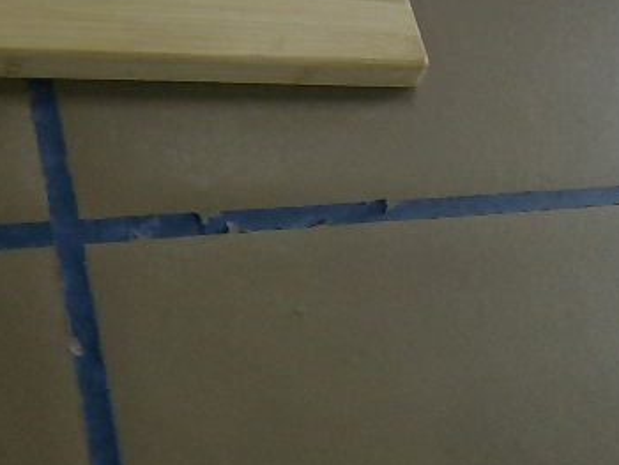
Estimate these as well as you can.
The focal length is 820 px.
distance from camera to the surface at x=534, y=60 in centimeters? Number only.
42.9
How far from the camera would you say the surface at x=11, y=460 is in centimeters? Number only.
27.0
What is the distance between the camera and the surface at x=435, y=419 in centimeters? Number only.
31.7
